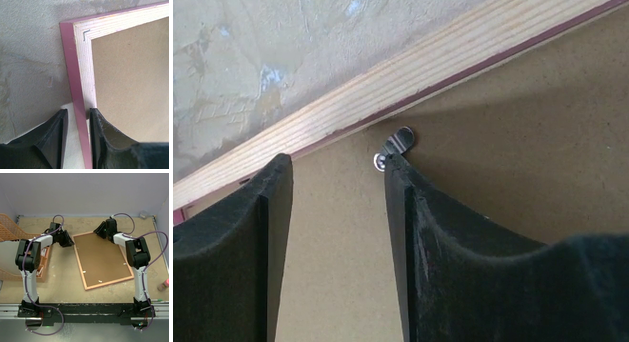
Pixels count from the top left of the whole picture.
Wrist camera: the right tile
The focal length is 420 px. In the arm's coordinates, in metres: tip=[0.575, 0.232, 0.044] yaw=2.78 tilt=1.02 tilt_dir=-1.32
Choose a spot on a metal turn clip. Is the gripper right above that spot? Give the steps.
Metal turn clip: pixel (399, 140)
Spot straight below the gripper: (376, 153)
Gap right in the image ≈ 0.012 m
Gap up in the image ≈ 0.007 m
Image right, in the arm's axes = (cos(yaw), sin(yaw)) = (cos(2.78), sin(2.78)) = (-0.935, 0.354)
Image up, in the arm's axes = (-sin(yaw), cos(yaw)) = (-0.354, -0.935)
Move = gap right × image right + gap up × image up = 0.012 × (-0.935, 0.354) + 0.007 × (-0.354, -0.935) = (-0.014, -0.002) m
Target = tip + move = (0.575, 0.232) + (-0.014, -0.002) = (0.561, 0.230) m
Length of the move = √((-0.014)² + (-0.002)²) = 0.014 m
Lined up (within 0.02 m)? 0.014 < 0.02, so yes
